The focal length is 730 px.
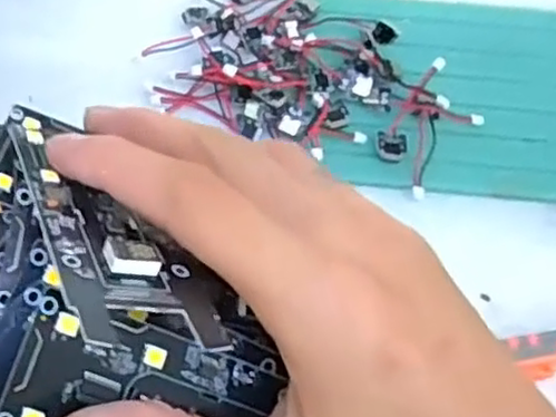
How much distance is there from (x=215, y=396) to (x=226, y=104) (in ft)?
0.557

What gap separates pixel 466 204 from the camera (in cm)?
34.5

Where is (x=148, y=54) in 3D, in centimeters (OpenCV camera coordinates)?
(-6.0, -7.1, 33.2)

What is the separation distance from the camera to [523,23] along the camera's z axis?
39.4 cm

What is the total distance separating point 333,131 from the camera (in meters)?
0.336

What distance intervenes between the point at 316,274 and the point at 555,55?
9.88 inches

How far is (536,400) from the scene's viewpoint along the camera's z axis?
21.3 cm

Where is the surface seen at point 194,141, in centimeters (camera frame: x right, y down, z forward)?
(-2.6, -2.0, 21.8)

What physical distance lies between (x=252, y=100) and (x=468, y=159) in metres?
0.096

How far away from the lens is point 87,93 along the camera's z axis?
320mm

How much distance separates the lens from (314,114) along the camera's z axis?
0.334m

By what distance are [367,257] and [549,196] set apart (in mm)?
189

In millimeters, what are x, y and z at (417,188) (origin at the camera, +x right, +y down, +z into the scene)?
(54, -8, 340)

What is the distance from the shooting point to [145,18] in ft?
1.129

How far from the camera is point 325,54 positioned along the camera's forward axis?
0.348m

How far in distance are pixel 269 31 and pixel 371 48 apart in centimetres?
4.6

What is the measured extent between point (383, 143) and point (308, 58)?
5.0 centimetres

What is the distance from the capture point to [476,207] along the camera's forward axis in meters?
0.348
